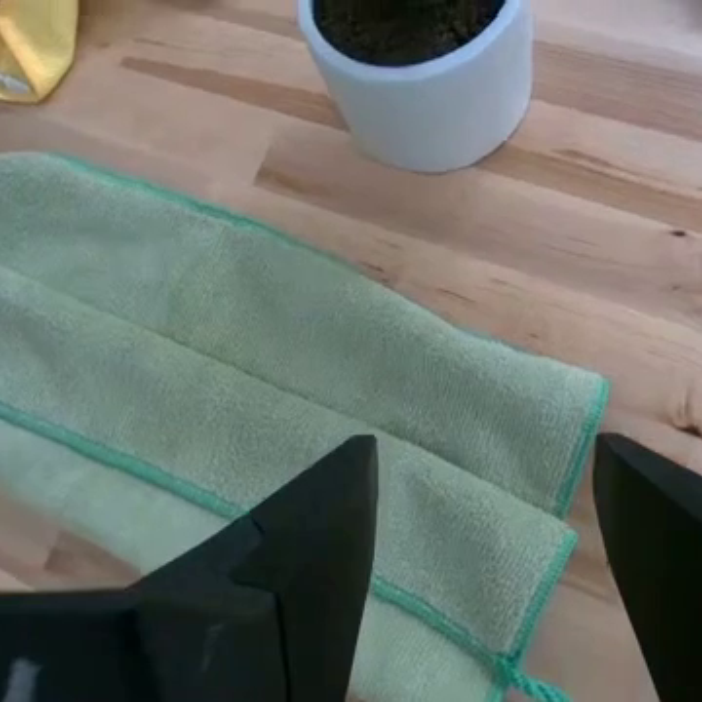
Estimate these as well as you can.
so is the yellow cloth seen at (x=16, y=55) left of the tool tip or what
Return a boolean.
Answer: True
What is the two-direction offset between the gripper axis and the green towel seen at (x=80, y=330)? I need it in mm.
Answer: Move the gripper 196 mm left and 49 mm down.
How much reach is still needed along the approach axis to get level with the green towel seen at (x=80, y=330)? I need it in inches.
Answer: Approx. 8.5 in.
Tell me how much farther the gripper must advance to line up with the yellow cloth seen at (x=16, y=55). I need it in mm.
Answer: Looks like 292 mm.
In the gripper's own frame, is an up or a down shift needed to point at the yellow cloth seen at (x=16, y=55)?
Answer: Move up.
